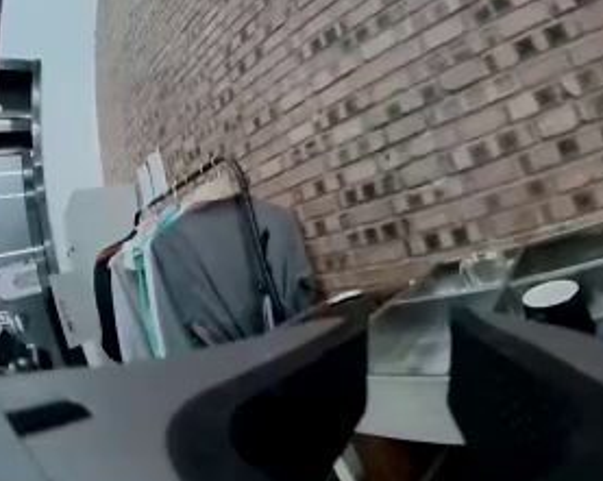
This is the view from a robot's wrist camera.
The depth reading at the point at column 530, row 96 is 0.52 m.
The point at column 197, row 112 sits 1.47 m from the camera.
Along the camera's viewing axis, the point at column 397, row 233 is 0.85 m out.
